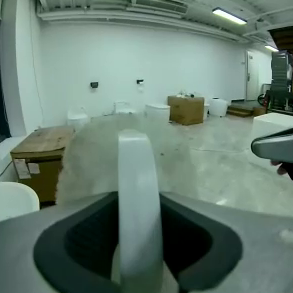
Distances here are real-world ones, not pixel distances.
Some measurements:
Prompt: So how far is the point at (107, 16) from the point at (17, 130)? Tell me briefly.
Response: The distance is about 271 cm.

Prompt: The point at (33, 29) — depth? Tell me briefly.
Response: Its depth is about 169 cm.

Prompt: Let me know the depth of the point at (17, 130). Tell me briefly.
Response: It's roughly 155 cm from the lens.

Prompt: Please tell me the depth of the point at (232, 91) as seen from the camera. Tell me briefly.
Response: Approximately 483 cm.

